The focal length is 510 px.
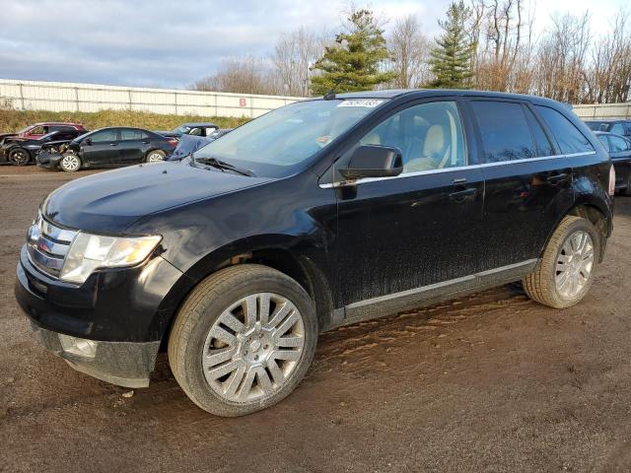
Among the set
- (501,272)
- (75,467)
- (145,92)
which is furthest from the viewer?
(145,92)

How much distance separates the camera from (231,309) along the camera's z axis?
2.66 m

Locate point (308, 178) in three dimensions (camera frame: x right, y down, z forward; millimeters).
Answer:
(-42, -329, 2912)

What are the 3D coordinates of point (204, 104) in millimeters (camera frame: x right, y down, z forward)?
(-8117, -9632, 37344)

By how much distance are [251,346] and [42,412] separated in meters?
1.21

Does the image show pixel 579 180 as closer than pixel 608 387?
No

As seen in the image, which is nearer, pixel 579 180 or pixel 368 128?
pixel 368 128

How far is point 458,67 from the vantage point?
44.1m

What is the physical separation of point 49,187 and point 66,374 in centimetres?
1020

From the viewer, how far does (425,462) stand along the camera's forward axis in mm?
2465

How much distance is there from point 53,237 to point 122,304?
1.83ft

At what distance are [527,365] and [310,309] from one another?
1.63 meters

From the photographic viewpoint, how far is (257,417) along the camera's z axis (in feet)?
9.30

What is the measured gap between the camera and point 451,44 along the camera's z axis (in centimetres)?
4419

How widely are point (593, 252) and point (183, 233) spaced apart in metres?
3.76

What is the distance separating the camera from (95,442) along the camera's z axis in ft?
8.39

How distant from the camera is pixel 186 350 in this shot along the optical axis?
8.36 ft

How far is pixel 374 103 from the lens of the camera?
11.2 feet

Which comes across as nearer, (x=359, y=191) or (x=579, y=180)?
(x=359, y=191)

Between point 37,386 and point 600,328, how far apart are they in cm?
407

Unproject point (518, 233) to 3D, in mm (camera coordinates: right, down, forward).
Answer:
(1552, -26, 3910)

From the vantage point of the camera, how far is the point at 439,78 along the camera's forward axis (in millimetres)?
44094

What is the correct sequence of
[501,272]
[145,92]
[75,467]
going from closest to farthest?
[75,467], [501,272], [145,92]
